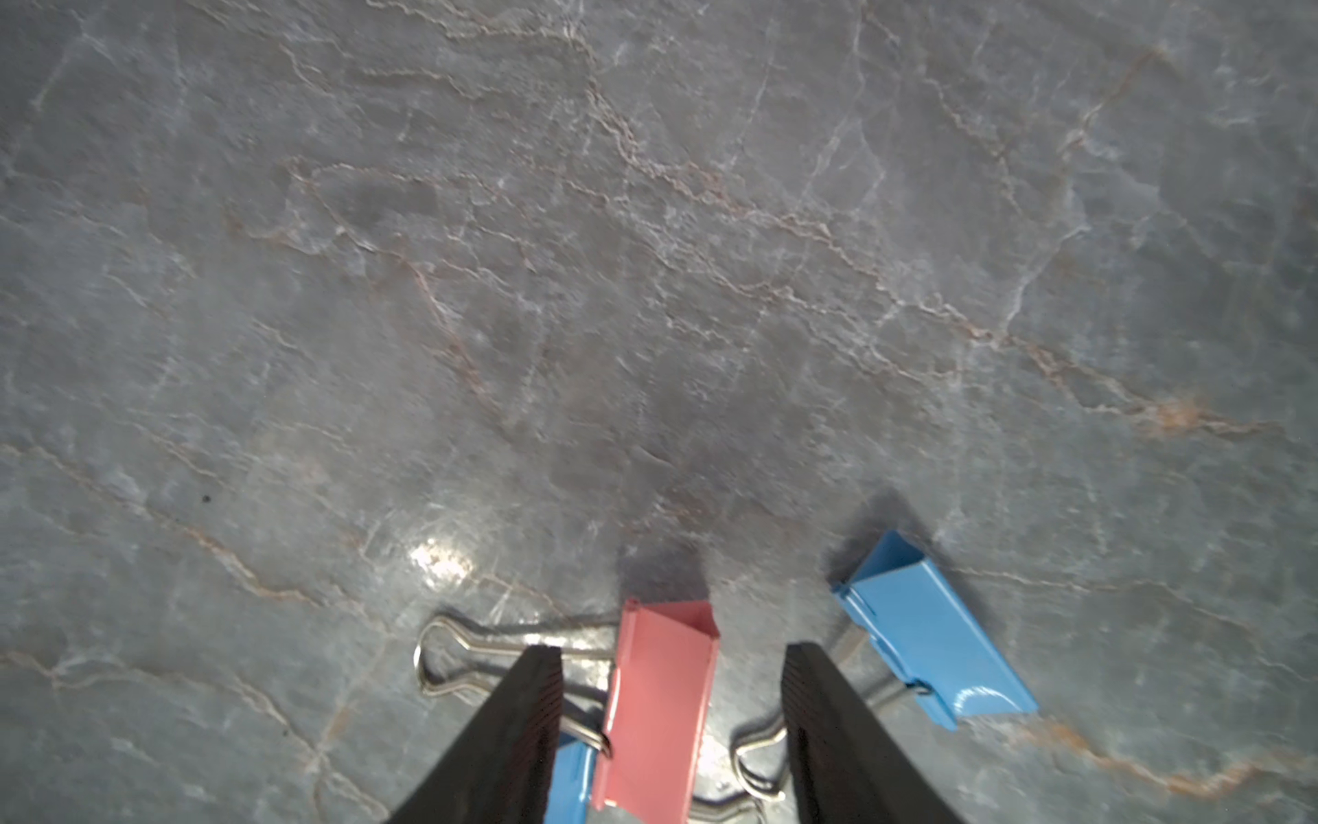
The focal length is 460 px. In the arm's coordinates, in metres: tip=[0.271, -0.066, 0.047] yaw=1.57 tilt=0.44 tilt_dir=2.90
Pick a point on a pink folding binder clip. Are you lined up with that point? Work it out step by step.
Pink folding binder clip: at (666, 633)
Spot straight below the gripper: (653, 608)
Gap right in the picture ≈ 0.003 m
Gap up in the picture ≈ -0.005 m
Picture right, in the arm's axes = (cos(yaw), sin(yaw)) = (cos(1.57), sin(1.57)) = (0.001, 1.000)
Picture up, in the arm's axes = (-sin(yaw), cos(yaw)) = (-1.000, 0.001)
Move = gap right × picture right + gap up × picture up = 0.003 × (0.001, 1.000) + (-0.005) × (-1.000, 0.001) = (0.005, 0.003) m
Goal = tip + move = (0.271, -0.066) + (0.005, 0.003) = (0.276, -0.063) m
Distance to move = √(0.005² + 0.003²) = 0.006 m
Lined up (within 0.02 m)? 0.006 < 0.02, so yes
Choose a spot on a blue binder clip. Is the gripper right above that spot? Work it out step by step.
Blue binder clip: at (935, 647)
Spot straight below the gripper: (653, 608)
Gap right in the picture ≈ 0.077 m
Gap up in the picture ≈ -0.013 m
Picture right, in the arm's axes = (cos(yaw), sin(yaw)) = (cos(1.57), sin(1.57)) = (0.001, 1.000)
Picture up, in the arm's axes = (-sin(yaw), cos(yaw)) = (-1.000, 0.001)
Move = gap right × picture right + gap up × picture up = 0.077 × (0.001, 1.000) + (-0.013) × (-1.000, 0.001) = (0.013, 0.077) m
Goal = tip + move = (0.271, -0.066) + (0.013, 0.077) = (0.284, 0.011) m
Distance to move = √(0.013² + 0.077²) = 0.078 m
Lined up (within 0.02 m)? 0.078 ≥ 0.02, so no
